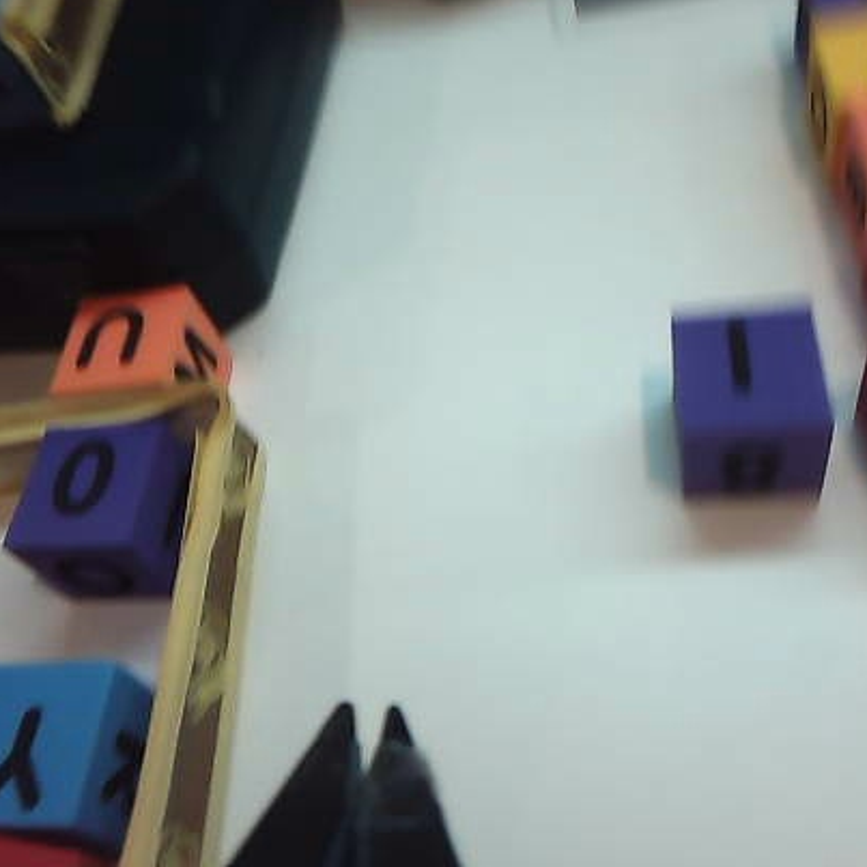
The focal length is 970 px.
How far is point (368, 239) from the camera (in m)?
0.49
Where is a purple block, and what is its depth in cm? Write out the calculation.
Location: (756, 427)
Edge pixels: (749, 312), (756, 492)
Span in the image = sqrt((756 - 749)**2 + (492 - 312)**2) = 180 px
True span ~ 6.8 cm
Depth = focal length * true span / span in the image = 970 * 6.8 / 180 = 36.6 cm
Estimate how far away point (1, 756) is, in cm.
31.2
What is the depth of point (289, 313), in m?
0.47
